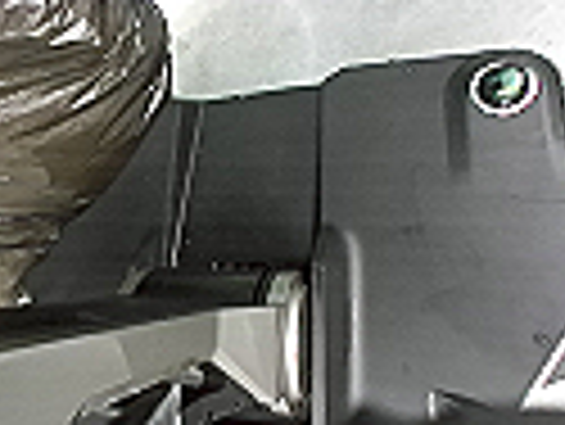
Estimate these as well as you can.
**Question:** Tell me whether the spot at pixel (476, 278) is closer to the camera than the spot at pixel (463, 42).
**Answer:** yes

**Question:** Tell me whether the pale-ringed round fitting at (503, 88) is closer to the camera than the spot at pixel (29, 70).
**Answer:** no

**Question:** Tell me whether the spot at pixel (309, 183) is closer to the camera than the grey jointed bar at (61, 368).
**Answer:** no

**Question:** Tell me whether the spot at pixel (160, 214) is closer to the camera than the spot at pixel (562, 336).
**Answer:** no

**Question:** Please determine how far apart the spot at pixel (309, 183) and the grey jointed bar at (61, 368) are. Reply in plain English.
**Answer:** The distance from the spot at pixel (309, 183) to the grey jointed bar at (61, 368) is 13.9 in.

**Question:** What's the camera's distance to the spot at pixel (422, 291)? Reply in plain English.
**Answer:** The range from the camera to the spot at pixel (422, 291) is 15.3 in.

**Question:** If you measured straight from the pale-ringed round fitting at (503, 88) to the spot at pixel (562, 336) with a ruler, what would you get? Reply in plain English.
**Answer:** The direct distance between the pale-ringed round fitting at (503, 88) and the spot at pixel (562, 336) works out to 8.7 in.

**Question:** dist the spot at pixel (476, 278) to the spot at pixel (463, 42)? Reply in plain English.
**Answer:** The straight-line distance between the spot at pixel (476, 278) and the spot at pixel (463, 42) is 18.5 in.

